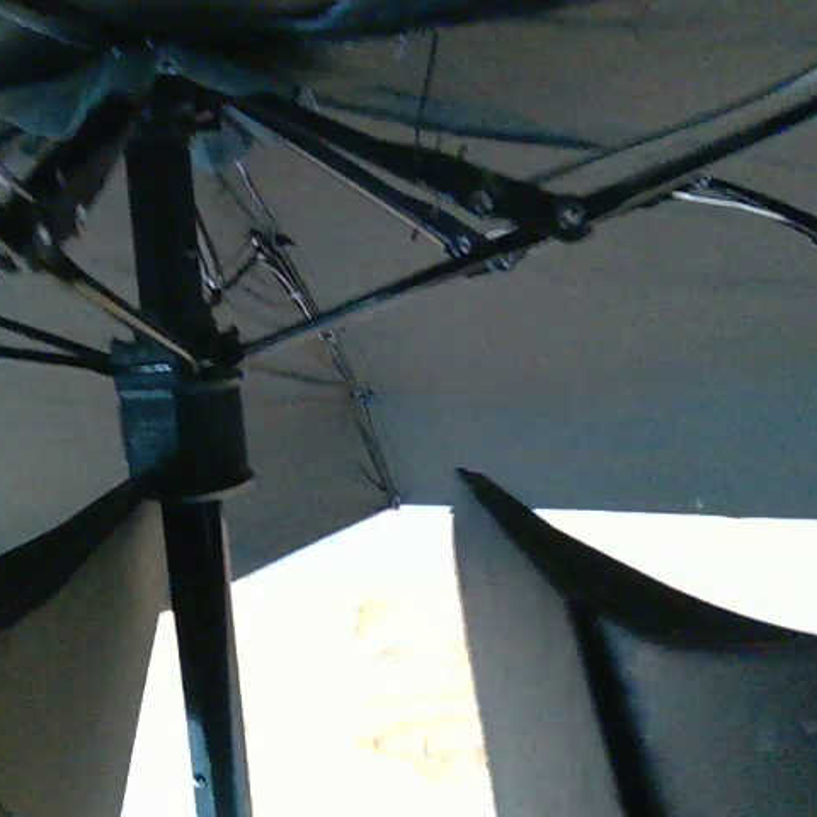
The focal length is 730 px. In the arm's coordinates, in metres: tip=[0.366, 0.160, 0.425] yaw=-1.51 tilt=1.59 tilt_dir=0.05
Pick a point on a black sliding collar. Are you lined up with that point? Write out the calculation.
Black sliding collar: at (184, 426)
Spot straight below the gripper: (308, 490)
Offset right in the image ≈ -0.006 m
Offset up in the image ≈ -0.002 m
Image right, in the arm's axes = (cos(yaw), sin(yaw)) = (cos(-1.51), sin(-1.51)) = (0.061, -0.998)
Image up, in the arm's axes = (-sin(yaw), cos(yaw)) = (0.998, 0.061)
Move = offset right × image right + offset up × image up = -0.006 × (0.061, -0.998) + (-0.002) × (0.998, 0.061) = (-0.002, 0.006) m
Target = tip + move = (0.366, 0.160) + (-0.002, 0.006) = (0.364, 0.166) m
Distance to move = √((-0.002)² + 0.006²) = 0.006 m
Lined up (within 0.02 m)? 0.006 < 0.02, so yes
